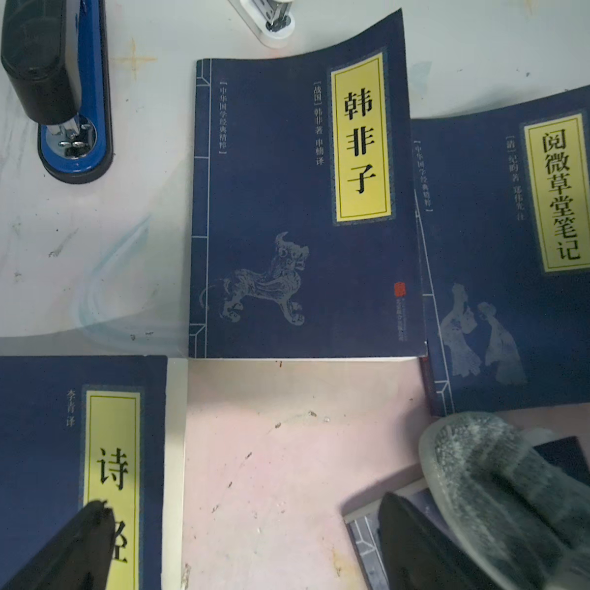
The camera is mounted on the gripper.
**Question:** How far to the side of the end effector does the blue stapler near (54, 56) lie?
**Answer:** Left 84 millimetres.

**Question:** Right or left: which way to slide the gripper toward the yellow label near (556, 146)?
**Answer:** Right.

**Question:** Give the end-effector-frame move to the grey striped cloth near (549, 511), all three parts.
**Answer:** Right 142 millimetres, down 57 millimetres and forward 36 millimetres.

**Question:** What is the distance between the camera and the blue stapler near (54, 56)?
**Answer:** 146 millimetres.

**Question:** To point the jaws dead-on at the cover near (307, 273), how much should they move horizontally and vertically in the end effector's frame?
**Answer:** Right 35 millimetres and up 23 millimetres.

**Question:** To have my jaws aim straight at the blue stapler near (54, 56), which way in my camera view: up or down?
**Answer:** Up.

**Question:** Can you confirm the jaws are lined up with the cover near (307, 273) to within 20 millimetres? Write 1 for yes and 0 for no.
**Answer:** 0

